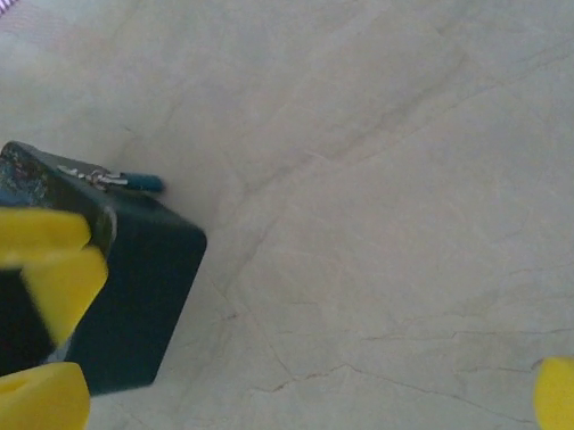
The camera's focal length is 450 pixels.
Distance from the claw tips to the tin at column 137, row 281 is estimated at 0.203 m.
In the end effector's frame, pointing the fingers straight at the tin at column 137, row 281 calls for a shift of 0.102 m to the left and 0.082 m down.
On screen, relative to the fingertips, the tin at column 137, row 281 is higher.
